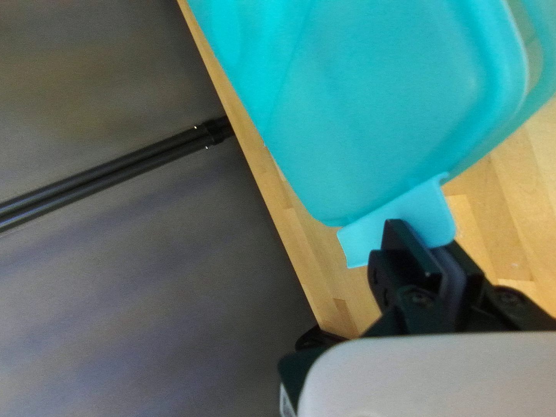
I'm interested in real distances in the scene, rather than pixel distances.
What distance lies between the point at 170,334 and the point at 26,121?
16.07 inches

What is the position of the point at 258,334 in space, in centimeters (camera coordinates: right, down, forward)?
(-3.6, 22.7, 72.7)

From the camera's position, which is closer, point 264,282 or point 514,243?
point 514,243

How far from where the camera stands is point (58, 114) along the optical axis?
0.626 m

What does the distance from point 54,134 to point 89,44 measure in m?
0.161

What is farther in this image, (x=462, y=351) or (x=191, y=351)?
(x=191, y=351)

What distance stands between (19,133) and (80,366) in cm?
37.3

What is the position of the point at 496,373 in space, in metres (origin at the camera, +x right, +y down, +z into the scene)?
(0.039, 0.029, 0.074)

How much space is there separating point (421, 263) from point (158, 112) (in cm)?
65.1

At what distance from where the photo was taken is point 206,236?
0.704 meters

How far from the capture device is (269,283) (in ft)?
2.450

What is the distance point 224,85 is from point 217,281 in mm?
333

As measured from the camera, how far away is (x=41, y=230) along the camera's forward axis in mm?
597

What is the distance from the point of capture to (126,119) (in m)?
0.671

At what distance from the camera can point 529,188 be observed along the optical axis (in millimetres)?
286

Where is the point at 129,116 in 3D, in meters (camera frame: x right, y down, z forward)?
(-0.252, -0.157, 0.673)

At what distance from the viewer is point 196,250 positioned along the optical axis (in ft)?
2.277

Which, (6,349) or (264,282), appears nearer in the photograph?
(6,349)

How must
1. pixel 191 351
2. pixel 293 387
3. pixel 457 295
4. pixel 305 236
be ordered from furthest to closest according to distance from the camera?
pixel 191 351 → pixel 305 236 → pixel 457 295 → pixel 293 387

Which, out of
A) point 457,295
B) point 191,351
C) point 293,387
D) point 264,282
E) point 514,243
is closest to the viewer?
point 293,387

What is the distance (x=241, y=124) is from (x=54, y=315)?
404 millimetres

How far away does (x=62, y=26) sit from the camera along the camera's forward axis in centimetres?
63.4

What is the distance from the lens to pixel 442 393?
2.78 inches
